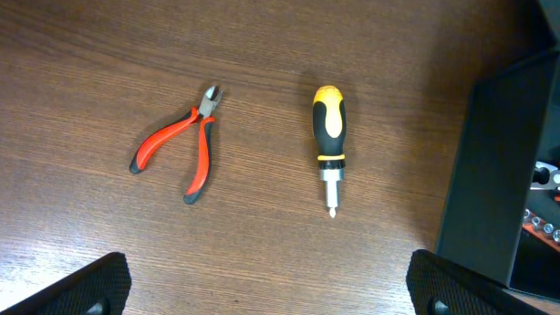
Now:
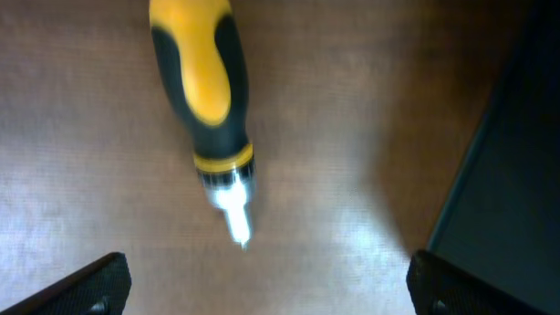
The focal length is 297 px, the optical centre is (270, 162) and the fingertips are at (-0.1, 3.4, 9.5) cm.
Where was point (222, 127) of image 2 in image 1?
[336, 139]
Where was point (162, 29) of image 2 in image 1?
[321, 101]
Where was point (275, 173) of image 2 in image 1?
[350, 177]
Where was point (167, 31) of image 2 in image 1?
[322, 102]
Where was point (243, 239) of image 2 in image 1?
[333, 206]
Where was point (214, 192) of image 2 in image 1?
[324, 170]
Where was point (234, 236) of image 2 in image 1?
[329, 205]
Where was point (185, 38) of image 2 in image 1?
[329, 104]
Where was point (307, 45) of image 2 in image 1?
[367, 119]
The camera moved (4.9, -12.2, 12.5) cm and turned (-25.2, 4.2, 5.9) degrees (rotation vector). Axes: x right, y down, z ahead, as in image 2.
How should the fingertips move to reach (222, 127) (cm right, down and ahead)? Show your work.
Same point in image 1: (336, 139)
Lens distortion: small
Corrected for the turn = (336, 139) rotated by (25.2, -4.2, -5.9) degrees = (311, -12)
Shift in y = -12 - 127 = -139 px
Pixels from centre = -12 - 162 = -174 px
Depth = (focal length * move down - pixels from centre * move ahead) / shift = (297 * (-12.2) - (-174) * 12.5) / (-139) = (-3623.4 - (-2175)) / (-139) = -1448.4 / (-139) = 10.4 cm
Right of the camera = (x - centre x) * depth / focal length = (222 - 270) * 10.4 / 297 = -1.7 cm
Down from the camera = (y - centre y) * depth / focal length = (127 - 162) * 10.4 / 297 = -1.2 cm
Offset = (right, down, depth) - fingertips = (-1.7, -1.2, 10.4) - (-0.1, 3.4, 9.5) = (-1.6, -4.6, 0.9) cm
Between the fingers? no
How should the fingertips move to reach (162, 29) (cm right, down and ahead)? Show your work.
Same point in image 1: (321, 101)
Lens distortion: small
Corrected for the turn = (321, 101) rotated by (25.2, -4.2, -5.9) degrees = (292, -64)
Shift in x = 292 - 162 = 130 px
Pixels from centre = 292 - 270 = 22 px
Depth = (focal length * move right - pixels from centre * move ahead) / shift = (297 * 4.9 - 22 * 12.5) / 130 = (1455.3 - 275) / 130 = 1180.3 / 130 = 9.1 cm
Right of the camera = (x - centre x) * depth / focal length = (162 - 270) * 9.1 / 297 = -3.3 cm
Down from the camera = (y - centre y) * depth / focal length = (29 - 162) * 9.1 / 297 = -4.1 cm
Offset = (right, down, depth) - fingertips = (-3.3, -4.1, 9.1) - (-0.1, 3.4, 9.5) = (-3.2, -7.5, -0.4) cm
Between the fingers? no
